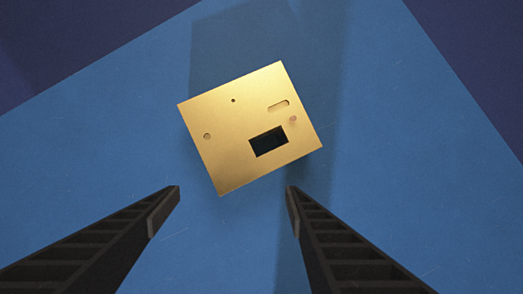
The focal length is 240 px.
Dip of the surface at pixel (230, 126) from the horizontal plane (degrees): 0
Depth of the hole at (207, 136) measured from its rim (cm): 0.4
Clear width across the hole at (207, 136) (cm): 0.7
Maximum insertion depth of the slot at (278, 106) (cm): 0.5
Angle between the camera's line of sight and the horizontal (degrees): 82
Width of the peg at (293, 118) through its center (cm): 0.7
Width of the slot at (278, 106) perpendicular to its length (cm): 0.7
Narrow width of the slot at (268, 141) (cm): 2.0
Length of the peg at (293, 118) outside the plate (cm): 0.6
